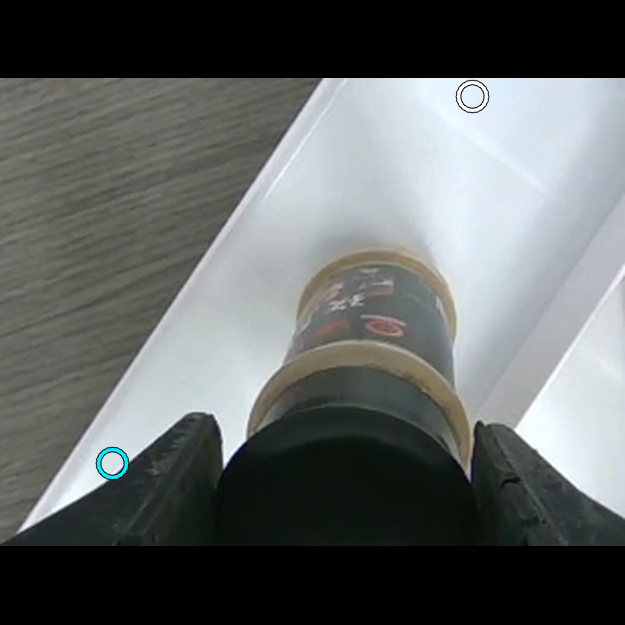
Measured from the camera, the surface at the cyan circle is 9.4 in away.
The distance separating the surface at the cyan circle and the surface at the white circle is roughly 5.4 in.
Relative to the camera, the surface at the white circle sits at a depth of 9.0 in.
